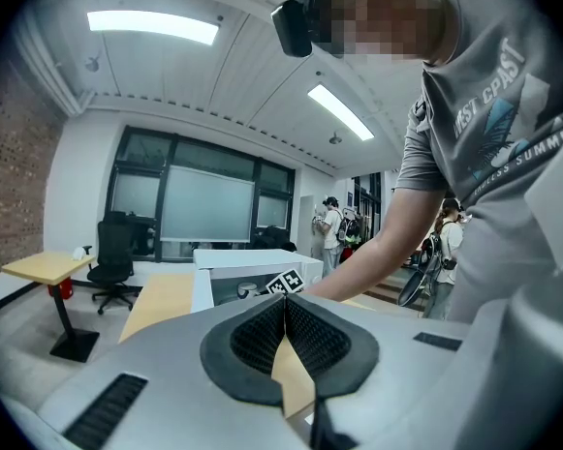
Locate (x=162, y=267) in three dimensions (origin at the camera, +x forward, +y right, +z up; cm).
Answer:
(200.9, -198.2, -71.8)

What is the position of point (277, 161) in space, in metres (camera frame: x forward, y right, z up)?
(3.139, -0.091, 1.450)

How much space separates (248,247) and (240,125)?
242.0cm

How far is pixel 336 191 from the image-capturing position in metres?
4.013

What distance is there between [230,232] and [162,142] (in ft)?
7.025

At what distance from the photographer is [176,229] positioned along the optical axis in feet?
7.379

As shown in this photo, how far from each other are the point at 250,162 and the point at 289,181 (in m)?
1.058

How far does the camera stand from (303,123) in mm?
2174

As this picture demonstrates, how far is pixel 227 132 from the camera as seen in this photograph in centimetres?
220.2

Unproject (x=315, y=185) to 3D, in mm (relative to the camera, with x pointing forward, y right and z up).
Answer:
(3546, 853, 1002)

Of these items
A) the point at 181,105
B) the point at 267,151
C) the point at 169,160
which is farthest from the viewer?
the point at 267,151

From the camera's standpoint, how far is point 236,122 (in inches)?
88.17

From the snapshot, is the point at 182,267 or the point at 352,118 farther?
the point at 182,267

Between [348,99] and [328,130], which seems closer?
[348,99]

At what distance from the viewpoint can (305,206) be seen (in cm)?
308.2

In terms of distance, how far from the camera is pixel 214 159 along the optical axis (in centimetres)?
258.6

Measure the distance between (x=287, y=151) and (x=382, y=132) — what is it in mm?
1894

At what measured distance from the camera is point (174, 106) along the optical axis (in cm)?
163.5

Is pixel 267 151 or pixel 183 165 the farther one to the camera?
pixel 267 151

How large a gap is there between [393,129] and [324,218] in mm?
2139

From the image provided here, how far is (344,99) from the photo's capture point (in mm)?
1499

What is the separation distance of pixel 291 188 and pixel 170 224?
8.830 feet

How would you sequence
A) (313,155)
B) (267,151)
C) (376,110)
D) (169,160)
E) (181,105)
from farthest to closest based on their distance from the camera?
(313,155), (267,151), (169,160), (181,105), (376,110)
